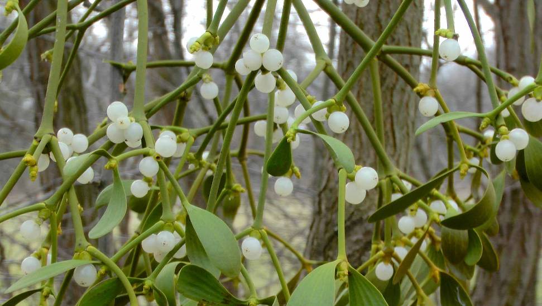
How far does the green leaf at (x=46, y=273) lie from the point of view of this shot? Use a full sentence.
The z-distance from the camera to the green leaf at (x=46, y=273) is 34.3 cm.
